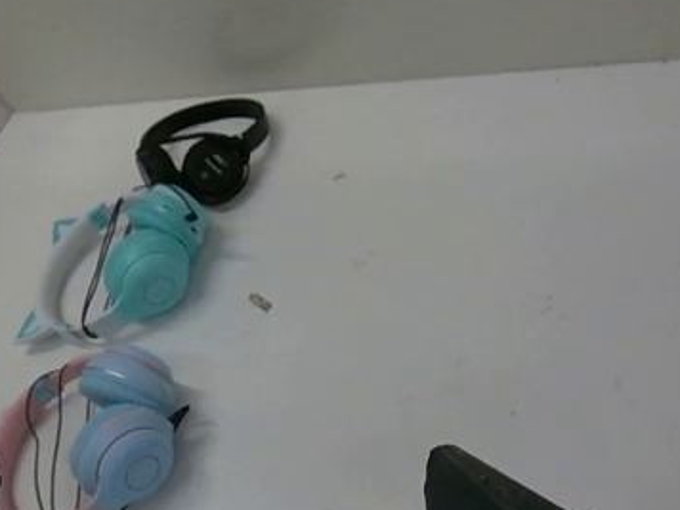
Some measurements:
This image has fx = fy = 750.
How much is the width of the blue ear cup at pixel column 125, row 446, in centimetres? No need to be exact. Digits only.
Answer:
8
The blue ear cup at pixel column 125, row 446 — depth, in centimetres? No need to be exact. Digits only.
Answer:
60
